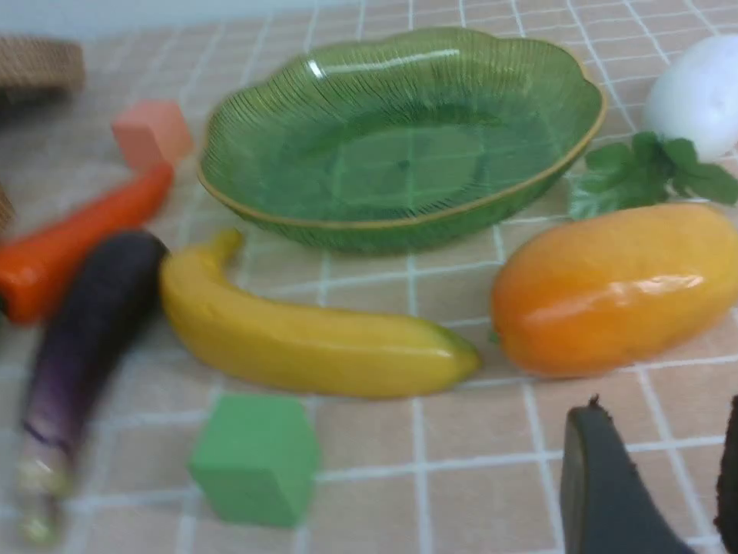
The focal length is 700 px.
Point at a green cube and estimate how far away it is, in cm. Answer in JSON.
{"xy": [255, 452], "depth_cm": 25.6}
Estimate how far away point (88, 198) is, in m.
0.495
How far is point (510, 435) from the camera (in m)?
0.283
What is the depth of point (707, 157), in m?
0.393
